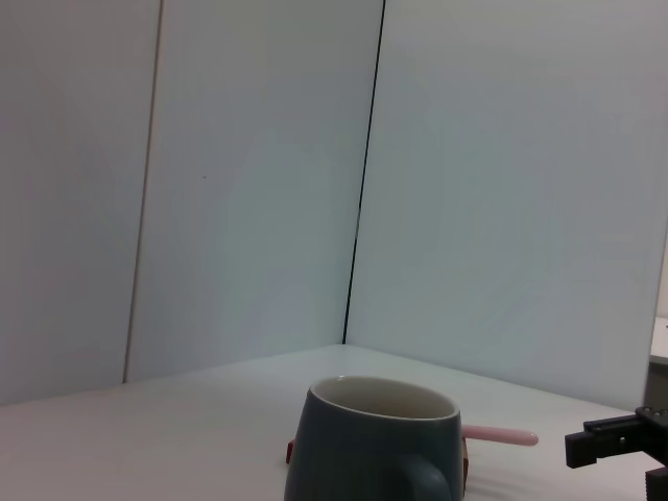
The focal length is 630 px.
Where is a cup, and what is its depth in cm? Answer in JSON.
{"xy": [377, 438], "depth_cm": 28.8}
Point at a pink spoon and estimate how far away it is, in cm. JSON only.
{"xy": [518, 437], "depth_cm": 48.7}
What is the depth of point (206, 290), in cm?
69.3
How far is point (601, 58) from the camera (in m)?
0.78
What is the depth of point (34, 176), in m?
0.51
